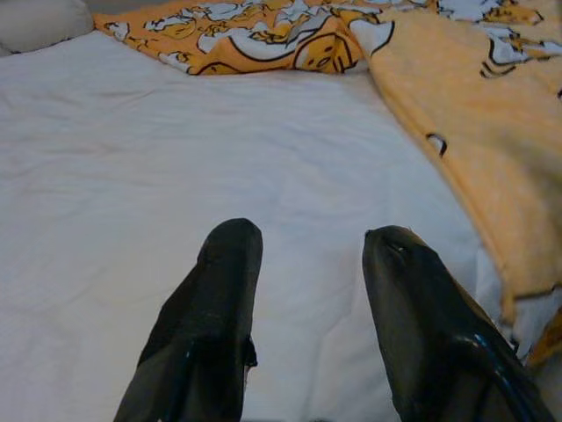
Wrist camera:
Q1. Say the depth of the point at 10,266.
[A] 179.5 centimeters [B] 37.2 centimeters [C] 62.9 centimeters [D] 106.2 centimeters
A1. [B] 37.2 centimeters

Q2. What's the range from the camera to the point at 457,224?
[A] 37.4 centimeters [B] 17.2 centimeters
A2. [A] 37.4 centimeters

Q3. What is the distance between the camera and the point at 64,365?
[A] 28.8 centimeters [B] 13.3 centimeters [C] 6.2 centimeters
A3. [A] 28.8 centimeters

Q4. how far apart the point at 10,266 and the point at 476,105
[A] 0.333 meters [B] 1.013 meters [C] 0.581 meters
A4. [C] 0.581 meters

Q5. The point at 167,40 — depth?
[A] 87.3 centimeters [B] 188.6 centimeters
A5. [A] 87.3 centimeters

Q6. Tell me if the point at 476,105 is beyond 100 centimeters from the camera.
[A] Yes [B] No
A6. [B] No

